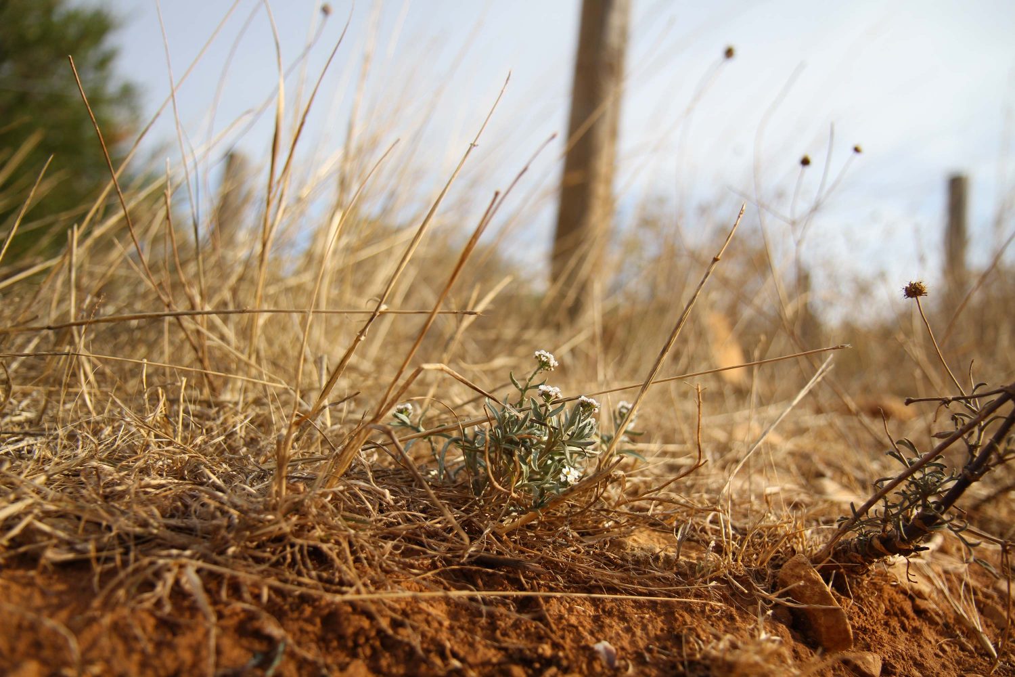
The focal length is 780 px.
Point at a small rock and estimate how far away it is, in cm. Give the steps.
Location: (815, 606)
Edge pixels: (787, 561), (842, 650)
Span in pixels = sqrt((842 - 787)^2 + (650 - 561)^2) = 105 px
Actual span ≈ 6.6 cm
Depth = focal length * actual span / span in pixels = 780 * 6.6 / 105 = 49.0 cm
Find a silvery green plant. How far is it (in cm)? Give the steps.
Location: (522, 443)
Edge pixels: (436, 462), (637, 433)
Span in pixels = sqrt((637 - 436)^2 + (462 - 433)^2) = 203 px
Actual span ≈ 12.9 cm
Depth = focal length * actual span / span in pixels = 780 * 12.9 / 203 = 49.6 cm
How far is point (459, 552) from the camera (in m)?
0.465
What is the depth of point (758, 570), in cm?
52.7
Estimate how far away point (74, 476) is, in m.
0.476
